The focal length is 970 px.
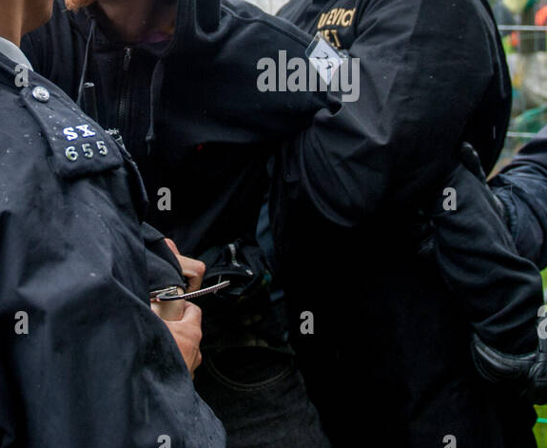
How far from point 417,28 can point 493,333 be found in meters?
0.73

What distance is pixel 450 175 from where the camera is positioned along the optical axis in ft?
7.61

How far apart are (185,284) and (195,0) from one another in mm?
618

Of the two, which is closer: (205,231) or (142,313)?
(142,313)

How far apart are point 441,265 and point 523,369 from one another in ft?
0.99

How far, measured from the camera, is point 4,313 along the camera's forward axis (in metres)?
1.35

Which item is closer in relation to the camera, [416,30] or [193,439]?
[193,439]

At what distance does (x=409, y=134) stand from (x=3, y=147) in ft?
3.42

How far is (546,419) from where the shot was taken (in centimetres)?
399

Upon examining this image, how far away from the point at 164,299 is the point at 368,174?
614mm

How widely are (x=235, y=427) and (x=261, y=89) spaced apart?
0.78 m

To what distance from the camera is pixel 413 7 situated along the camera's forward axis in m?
2.30

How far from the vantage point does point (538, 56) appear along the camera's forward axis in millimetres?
4253

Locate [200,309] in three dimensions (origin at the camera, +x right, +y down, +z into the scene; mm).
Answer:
(-150, 174, 2041)

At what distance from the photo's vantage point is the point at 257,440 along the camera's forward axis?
2299 mm

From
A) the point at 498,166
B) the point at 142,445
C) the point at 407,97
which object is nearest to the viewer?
the point at 142,445

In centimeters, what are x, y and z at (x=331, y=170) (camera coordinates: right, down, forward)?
(13, -12, 218)

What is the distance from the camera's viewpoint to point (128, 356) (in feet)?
4.57

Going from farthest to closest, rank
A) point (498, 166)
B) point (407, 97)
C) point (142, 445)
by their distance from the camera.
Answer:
point (498, 166), point (407, 97), point (142, 445)

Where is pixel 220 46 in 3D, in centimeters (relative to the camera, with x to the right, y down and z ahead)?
(-12, -40, 215)

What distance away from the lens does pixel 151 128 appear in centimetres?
216

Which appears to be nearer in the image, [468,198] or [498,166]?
[468,198]

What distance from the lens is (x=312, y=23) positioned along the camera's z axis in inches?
107
